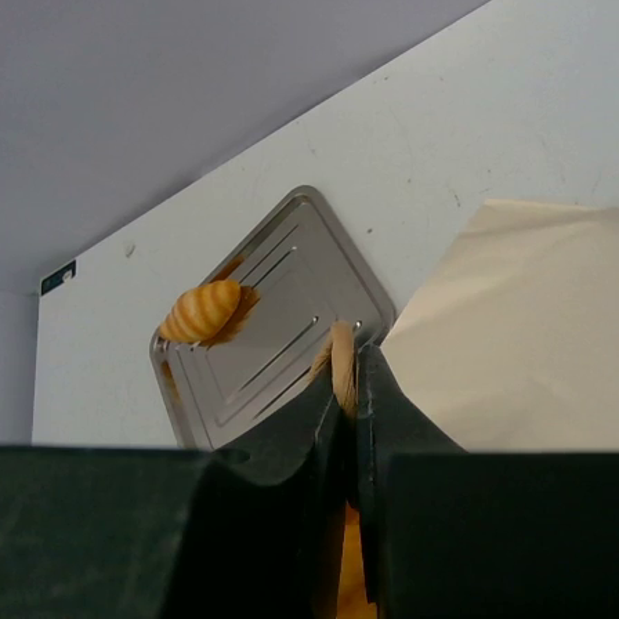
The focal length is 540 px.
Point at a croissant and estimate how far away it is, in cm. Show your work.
Position in the image: (202, 311)
Endpoints: (182, 341), (222, 280)
Size in the image = sqrt((222 - 182)^2 + (341 - 280)^2) = 73 px
Actual size: about 9.9 cm
Distance from the camera = focal length * actual size / size in the image = 540 * 9.9 / 73 = 73.2 cm
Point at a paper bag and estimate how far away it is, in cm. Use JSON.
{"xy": [567, 328], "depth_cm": 48.6}
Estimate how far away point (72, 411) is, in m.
0.862
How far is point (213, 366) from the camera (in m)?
0.723
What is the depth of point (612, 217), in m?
0.501
